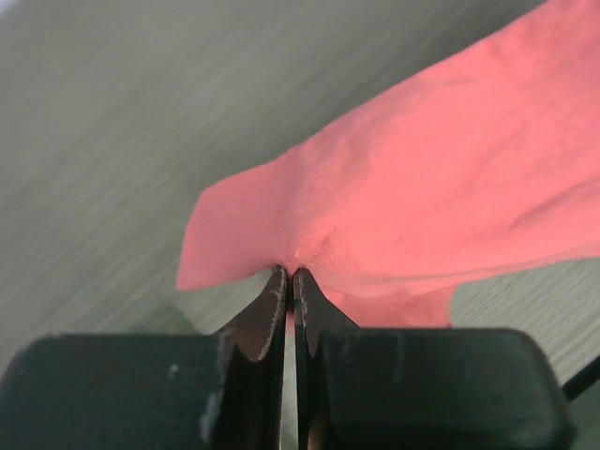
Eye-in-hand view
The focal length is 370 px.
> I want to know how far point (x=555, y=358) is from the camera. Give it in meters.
0.399 m.
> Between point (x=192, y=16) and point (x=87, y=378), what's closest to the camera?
Point (x=87, y=378).
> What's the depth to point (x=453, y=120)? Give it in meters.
0.276 m.
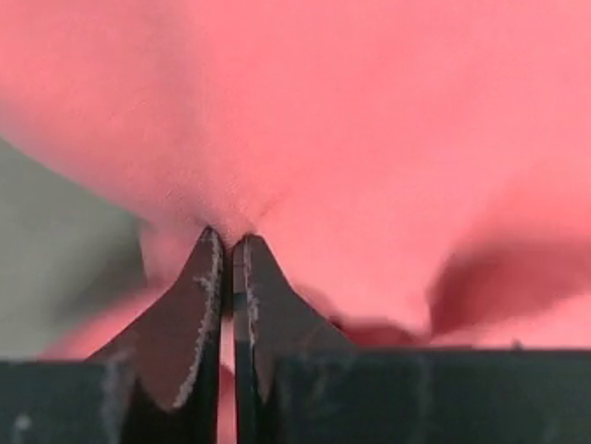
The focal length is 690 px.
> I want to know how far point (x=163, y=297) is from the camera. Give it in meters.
0.105 m.
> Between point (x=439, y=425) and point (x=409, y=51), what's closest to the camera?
Point (x=439, y=425).
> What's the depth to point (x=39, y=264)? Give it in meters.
0.327 m.
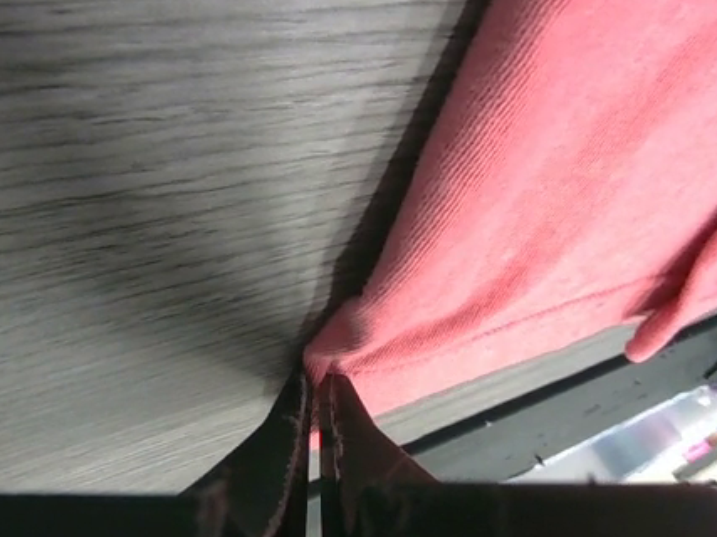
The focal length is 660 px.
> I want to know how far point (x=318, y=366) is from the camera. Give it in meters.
0.141 m.
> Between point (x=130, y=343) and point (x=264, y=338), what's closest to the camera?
Point (x=130, y=343).
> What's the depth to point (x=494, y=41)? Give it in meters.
0.090 m.
